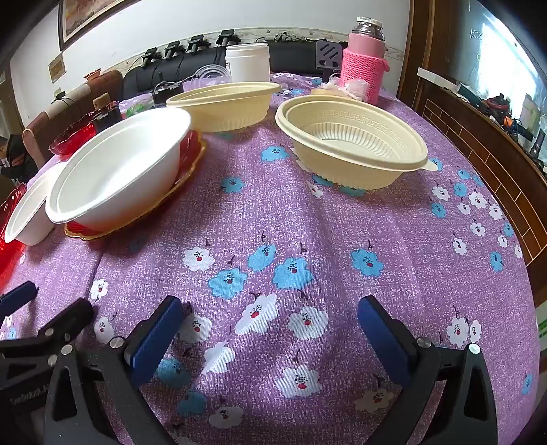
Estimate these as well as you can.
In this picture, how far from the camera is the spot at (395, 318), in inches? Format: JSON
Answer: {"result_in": 4.0}
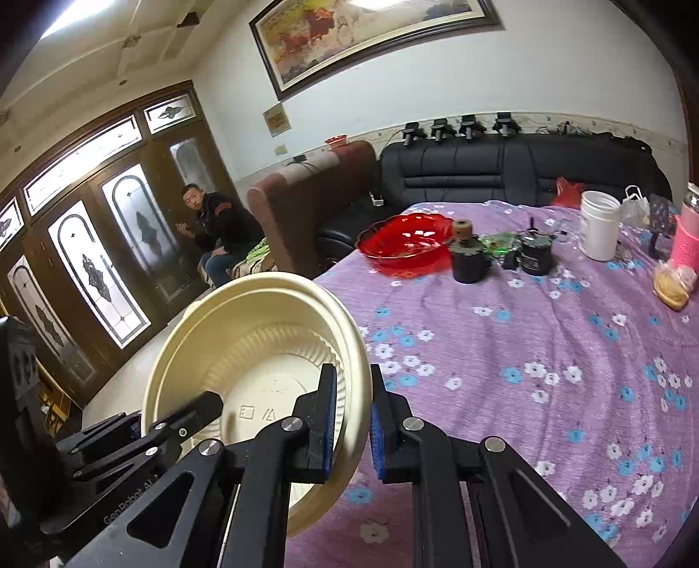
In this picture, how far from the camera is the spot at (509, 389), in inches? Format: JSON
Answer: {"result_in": 9.3}
